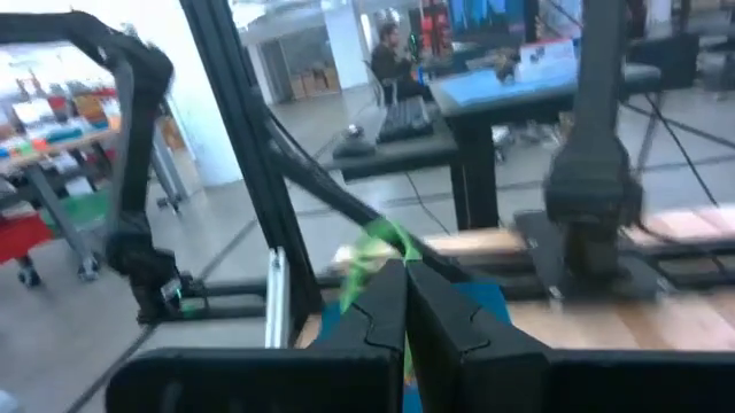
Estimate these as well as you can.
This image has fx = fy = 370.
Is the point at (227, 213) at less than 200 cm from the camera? No
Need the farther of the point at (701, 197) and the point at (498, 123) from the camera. The point at (701, 197)
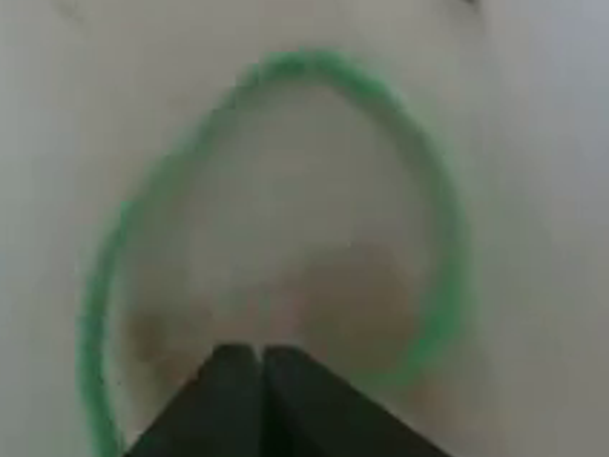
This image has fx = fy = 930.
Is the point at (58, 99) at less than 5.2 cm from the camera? No
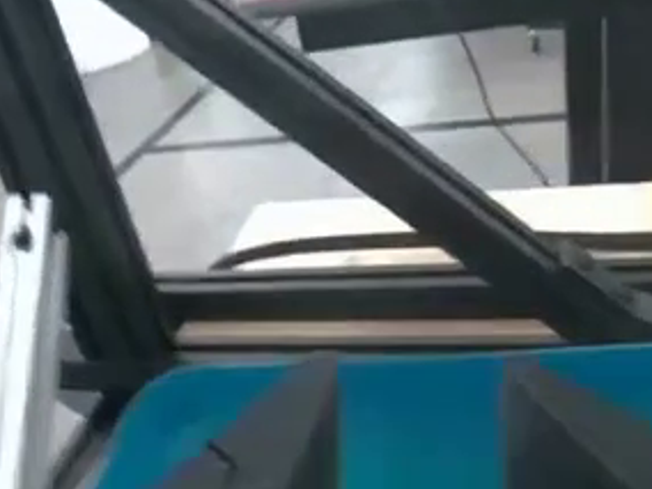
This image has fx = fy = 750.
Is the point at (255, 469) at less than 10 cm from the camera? Yes
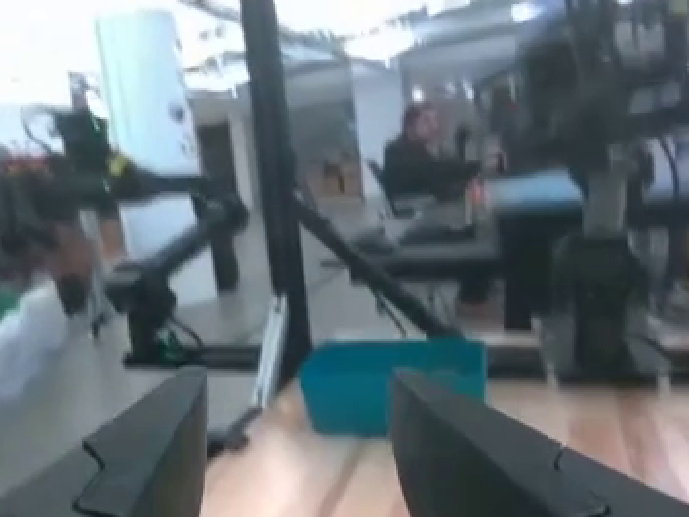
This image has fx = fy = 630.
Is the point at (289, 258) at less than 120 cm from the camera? Yes
